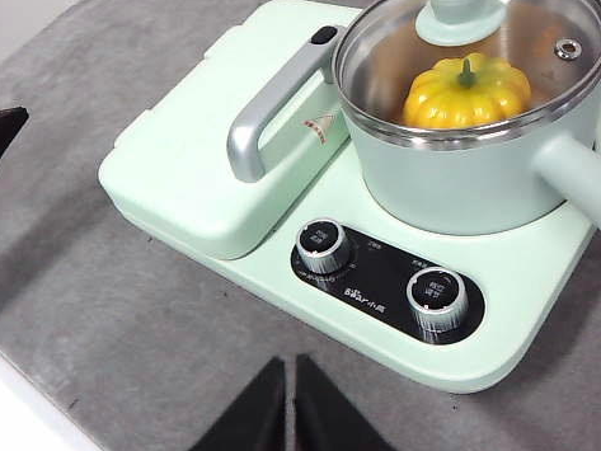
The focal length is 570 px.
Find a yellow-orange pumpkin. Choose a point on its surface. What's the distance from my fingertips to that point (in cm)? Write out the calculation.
Where the fingertips would meet: at (291, 375), depth ≈ 12.3 cm
Yellow-orange pumpkin: at (465, 92), depth ≈ 35.8 cm
Ahead = object depth - fingertip depth = 35.8 - 12.3 = 23.5 cm
Right of the fingertips ≈ 11.0 cm
Down from the fingertips ≈ -12.1 cm
Total distance = √(ahead² + right² + down²) = √(23.5² + 11.0² + (-12.1)²) = 28.6 cm
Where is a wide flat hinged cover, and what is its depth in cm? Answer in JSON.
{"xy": [209, 158], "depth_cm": 43.6}
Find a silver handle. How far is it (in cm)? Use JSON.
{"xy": [270, 112], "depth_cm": 39.3}
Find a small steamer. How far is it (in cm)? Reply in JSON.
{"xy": [482, 164], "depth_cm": 31.5}
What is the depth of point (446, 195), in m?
0.340
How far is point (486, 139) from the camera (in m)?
0.302
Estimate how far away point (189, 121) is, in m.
0.471
